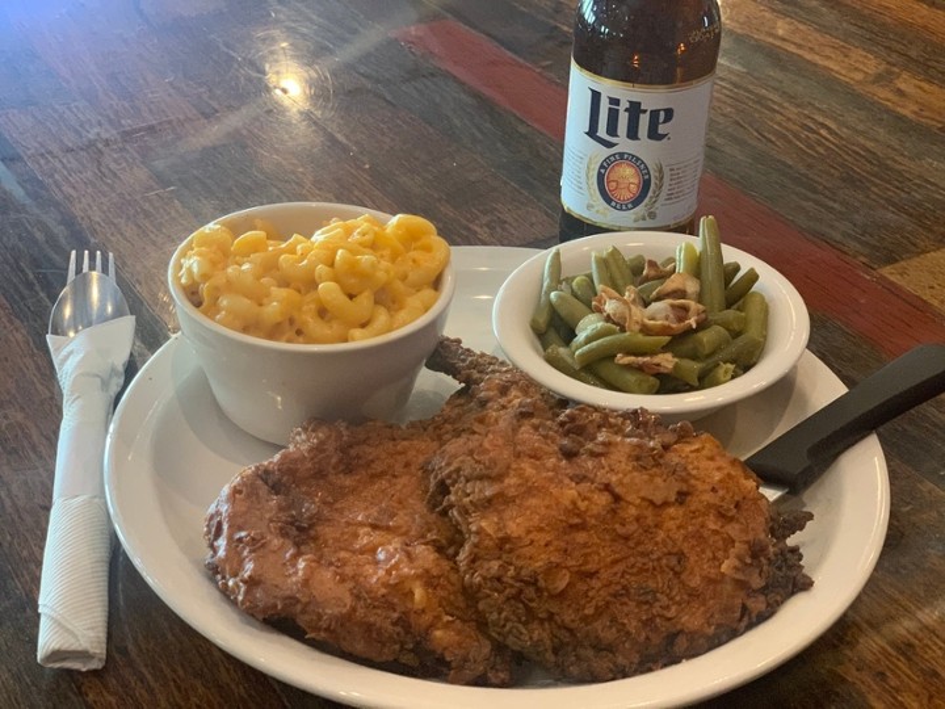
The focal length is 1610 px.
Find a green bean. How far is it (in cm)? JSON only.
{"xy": [620, 347], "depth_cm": 61.2}
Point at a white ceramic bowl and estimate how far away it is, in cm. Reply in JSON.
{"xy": [663, 405], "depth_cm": 58.9}
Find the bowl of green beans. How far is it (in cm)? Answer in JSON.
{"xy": [652, 322], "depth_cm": 62.3}
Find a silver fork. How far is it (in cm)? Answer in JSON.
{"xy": [80, 464], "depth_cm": 58.1}
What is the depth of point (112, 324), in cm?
64.8
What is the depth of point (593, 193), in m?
0.685
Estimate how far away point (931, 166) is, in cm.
82.3
